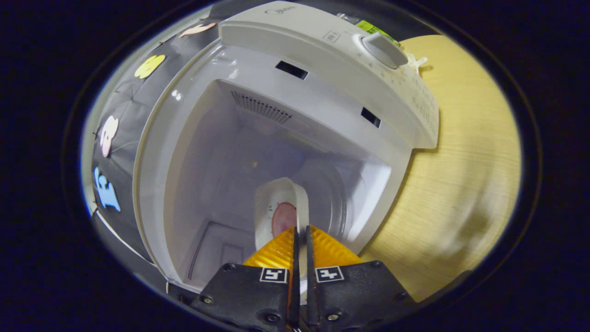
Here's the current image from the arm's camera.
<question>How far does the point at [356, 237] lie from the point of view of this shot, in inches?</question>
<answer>5.6</answer>
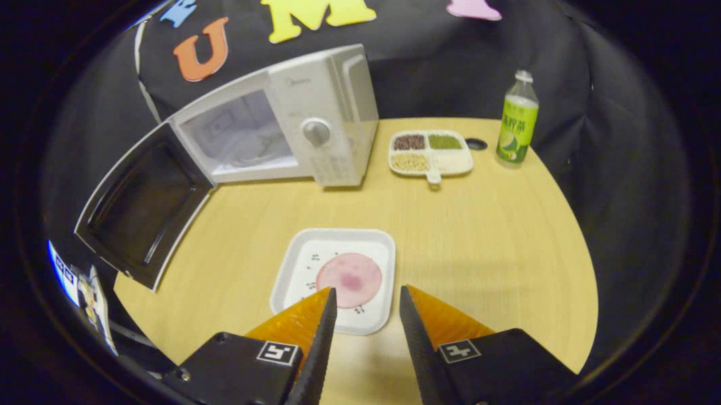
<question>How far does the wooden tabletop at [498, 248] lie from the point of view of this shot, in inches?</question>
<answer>9.4</answer>
